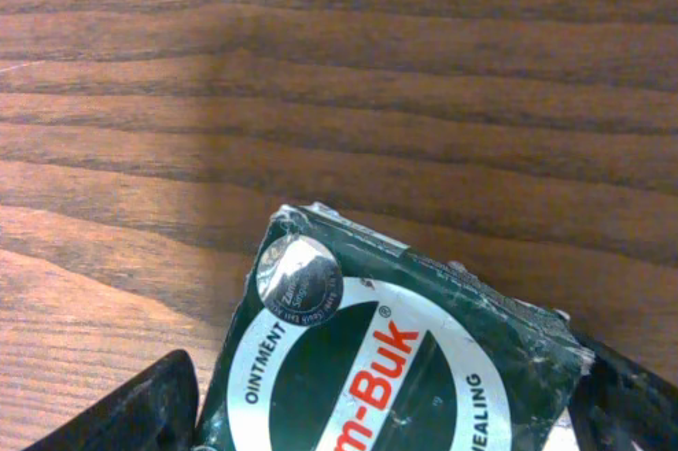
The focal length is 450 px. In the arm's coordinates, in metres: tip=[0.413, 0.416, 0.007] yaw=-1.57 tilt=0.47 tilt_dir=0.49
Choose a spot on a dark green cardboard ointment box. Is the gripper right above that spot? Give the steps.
Dark green cardboard ointment box: at (391, 370)
Going straight down, the gripper lands at: (369, 386)
Gap right in the image ≈ 0.008 m
Gap up in the image ≈ 0.009 m
Image right, in the arm's axes = (cos(yaw), sin(yaw)) = (cos(-1.57), sin(-1.57)) = (0.001, -1.000)
Image up, in the arm's axes = (-sin(yaw), cos(yaw)) = (1.000, 0.001)
Move = gap right · image right + gap up · image up = 0.008 · (0.001, -1.000) + 0.009 · (1.000, 0.001) = (0.009, -0.008) m
New position = tip + move = (0.413, 0.416) + (0.009, -0.008) = (0.422, 0.408) m
Length of the move = √(0.009² + (-0.008)²) = 0.012 m
Lined up (within 0.02 m)? 0.012 < 0.02, so yes
